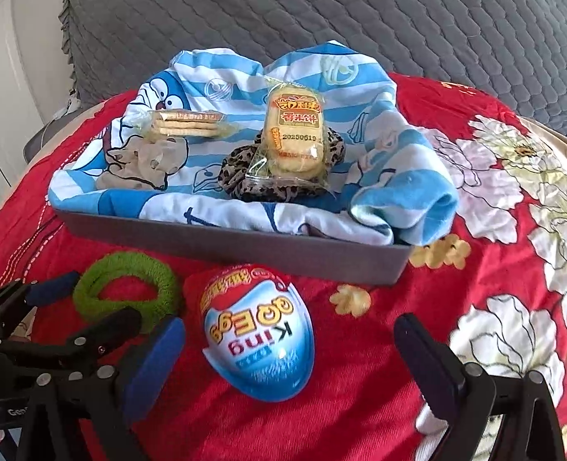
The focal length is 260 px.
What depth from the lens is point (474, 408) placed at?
0.142 feet

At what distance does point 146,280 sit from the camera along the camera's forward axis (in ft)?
0.51

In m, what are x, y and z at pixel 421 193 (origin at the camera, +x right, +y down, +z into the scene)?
(0.054, -0.015, 0.090)

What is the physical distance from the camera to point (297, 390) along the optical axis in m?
0.09

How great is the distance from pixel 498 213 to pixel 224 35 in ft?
1.91

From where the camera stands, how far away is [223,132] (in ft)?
0.82

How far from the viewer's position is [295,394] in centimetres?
10.0

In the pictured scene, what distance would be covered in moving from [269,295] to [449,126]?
0.28 meters

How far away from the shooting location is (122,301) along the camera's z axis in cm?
14.3

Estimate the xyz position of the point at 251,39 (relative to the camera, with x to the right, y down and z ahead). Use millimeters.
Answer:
(-71, -409, 432)

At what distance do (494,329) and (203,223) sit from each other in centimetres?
16.9

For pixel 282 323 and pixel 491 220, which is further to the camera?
pixel 491 220

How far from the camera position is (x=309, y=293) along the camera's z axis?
14.0 centimetres

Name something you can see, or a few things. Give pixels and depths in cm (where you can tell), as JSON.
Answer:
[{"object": "tray", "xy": [251, 245], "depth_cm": 13.1}, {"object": "ring", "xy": [126, 272]}, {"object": "red flowered blanket", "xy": [502, 268], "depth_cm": 11.4}, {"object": "blue striped towel", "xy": [210, 209], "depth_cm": 13.1}, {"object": "leopard scrunchie", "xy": [243, 172]}]

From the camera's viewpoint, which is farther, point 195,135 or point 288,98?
point 195,135

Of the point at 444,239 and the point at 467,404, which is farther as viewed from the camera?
the point at 444,239

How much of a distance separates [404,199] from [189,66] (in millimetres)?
308

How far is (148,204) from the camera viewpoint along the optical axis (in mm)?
143
